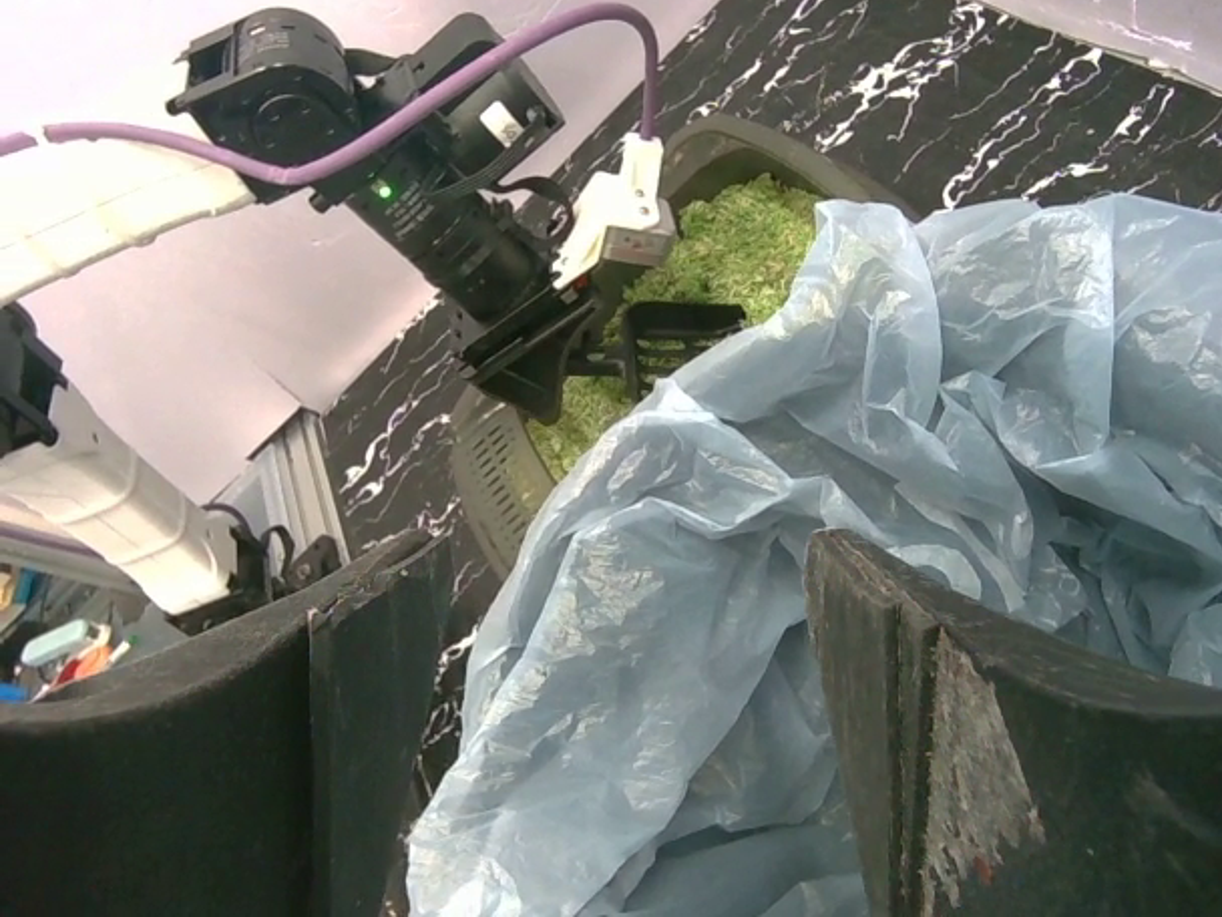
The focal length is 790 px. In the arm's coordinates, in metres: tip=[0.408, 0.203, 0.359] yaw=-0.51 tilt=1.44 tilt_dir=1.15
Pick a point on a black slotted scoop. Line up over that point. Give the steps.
Black slotted scoop: pixel (664, 334)
Spot straight below the gripper: (975, 765)
Error right in the image ≈ -0.142 m
Error up in the image ≈ 0.297 m
Image right, in the arm's axes = (cos(yaw), sin(yaw)) = (cos(-0.51), sin(-0.51)) = (0.873, -0.488)
Image up, in the arm's axes = (-sin(yaw), cos(yaw)) = (0.488, 0.873)
Move = error right × image right + error up × image up = -0.142 × (0.873, -0.488) + 0.297 × (0.488, 0.873) = (0.021, 0.329) m
New position = tip + move = (0.408, 0.203) + (0.021, 0.329) = (0.429, 0.532) m
Length of the move = √(0.021² + 0.329²) = 0.330 m
Lined up to begin with (within 0.02 m)? 0.330 ≥ 0.02, so no
